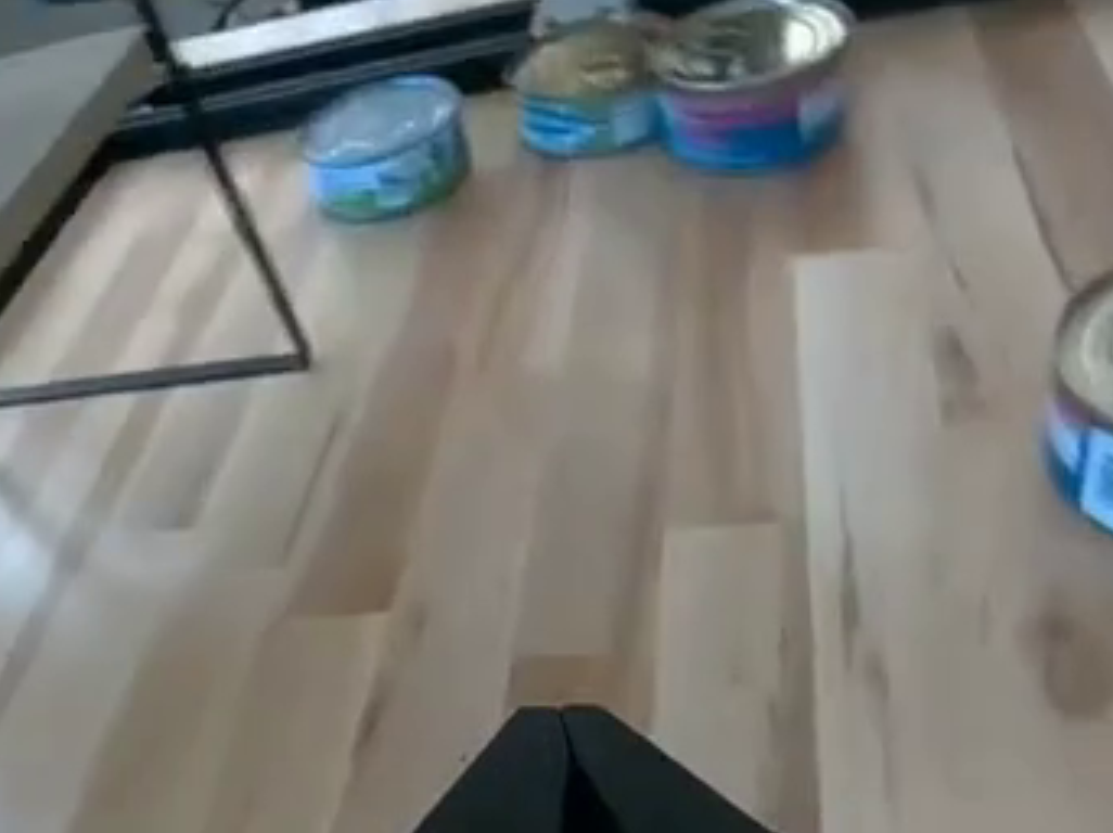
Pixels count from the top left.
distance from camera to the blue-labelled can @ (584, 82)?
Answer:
49.9 centimetres
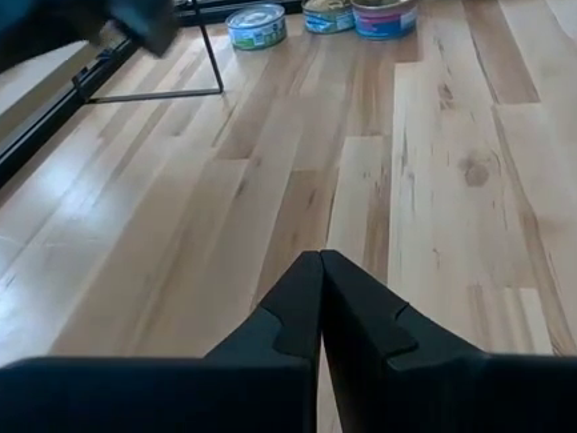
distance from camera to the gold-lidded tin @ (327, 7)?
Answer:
59.3 centimetres
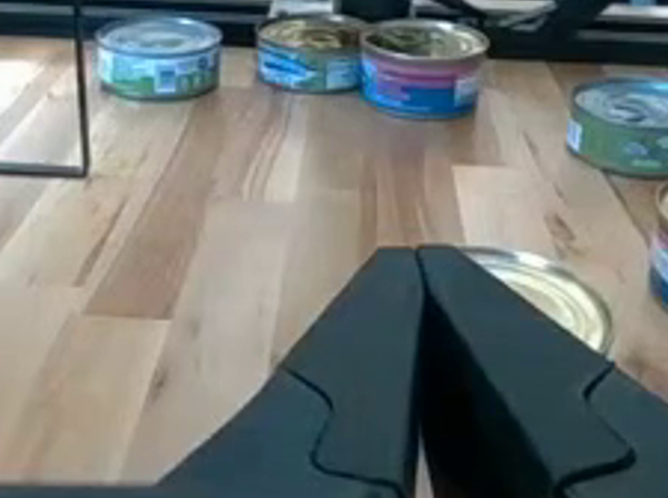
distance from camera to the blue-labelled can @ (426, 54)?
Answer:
65.5 centimetres
